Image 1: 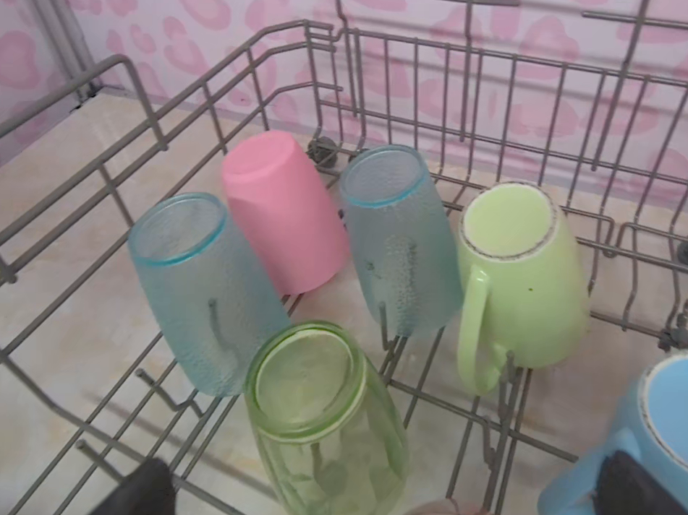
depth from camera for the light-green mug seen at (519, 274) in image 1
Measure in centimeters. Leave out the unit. 27.3
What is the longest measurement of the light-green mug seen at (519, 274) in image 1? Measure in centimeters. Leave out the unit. 11.4
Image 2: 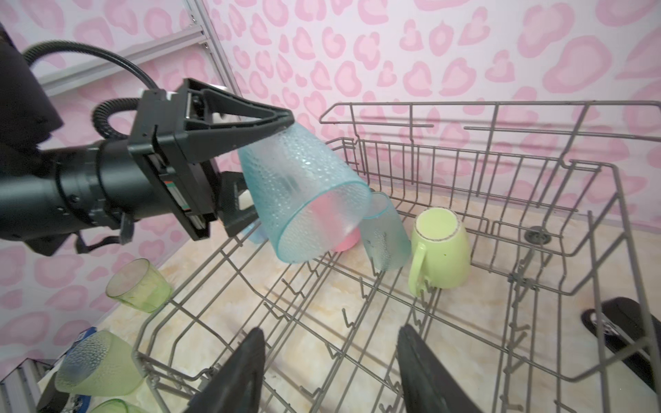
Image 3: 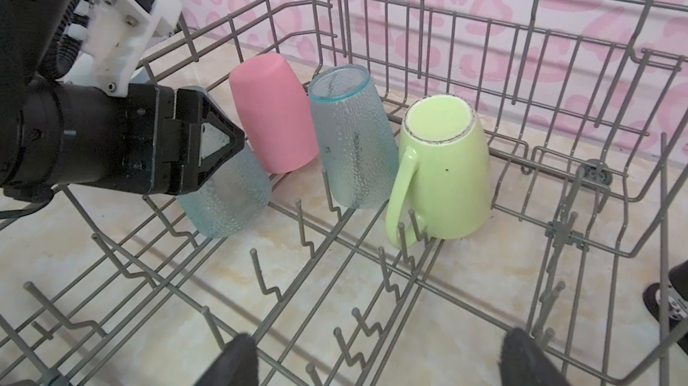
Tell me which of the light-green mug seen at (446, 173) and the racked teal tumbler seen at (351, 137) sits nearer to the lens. light-green mug
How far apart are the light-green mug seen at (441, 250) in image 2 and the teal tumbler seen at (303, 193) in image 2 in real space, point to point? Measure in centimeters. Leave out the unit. 24.3
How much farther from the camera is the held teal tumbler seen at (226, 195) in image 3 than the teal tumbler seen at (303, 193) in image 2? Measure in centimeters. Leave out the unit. 20.5
